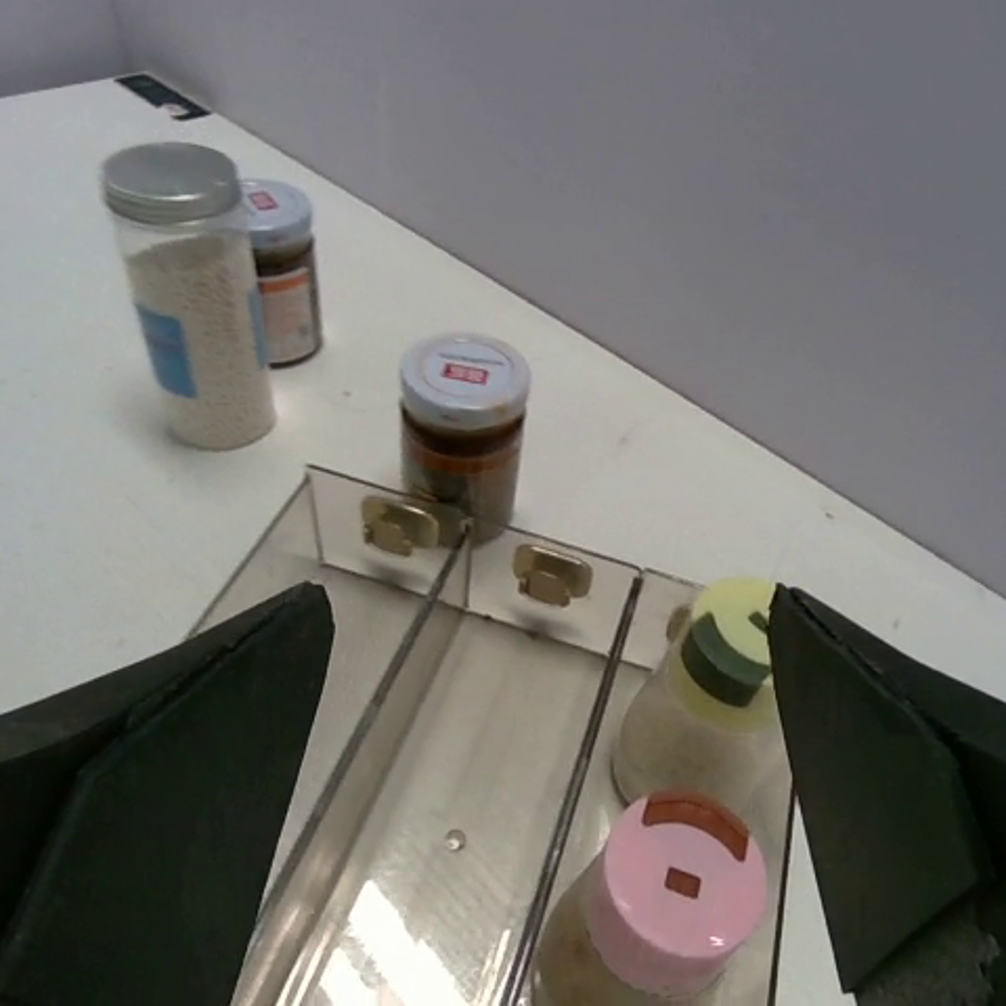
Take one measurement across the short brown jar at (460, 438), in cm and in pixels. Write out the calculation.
True size ≈ 5.7 cm
Edges: (403, 438), (522, 438)
Size in the image = 522 − 403 = 119 px
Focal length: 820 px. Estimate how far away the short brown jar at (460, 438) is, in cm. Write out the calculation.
Depth = focal length × true size ÷ size in the image = 820 × 5.7 ÷ 119 = 39.3 cm
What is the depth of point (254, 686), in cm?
11.5
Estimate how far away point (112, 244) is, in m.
0.585
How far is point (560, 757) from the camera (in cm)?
36.6
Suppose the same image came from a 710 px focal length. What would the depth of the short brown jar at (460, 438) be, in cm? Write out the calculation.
Depth = focal length × true size ÷ size in the image = 710 × 5.7 ÷ 119 = 34.0 cm
